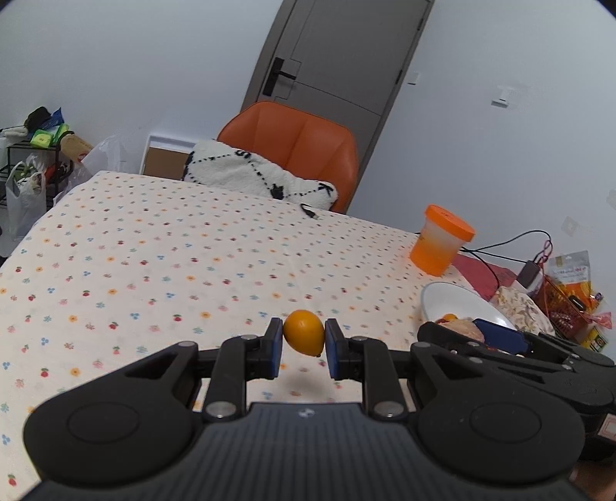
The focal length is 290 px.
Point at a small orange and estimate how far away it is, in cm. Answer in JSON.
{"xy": [302, 329], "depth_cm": 14.5}
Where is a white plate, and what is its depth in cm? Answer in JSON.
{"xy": [441, 298], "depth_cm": 36.6}
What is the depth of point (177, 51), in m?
1.143
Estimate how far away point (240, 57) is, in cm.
127.0
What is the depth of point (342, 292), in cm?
34.2
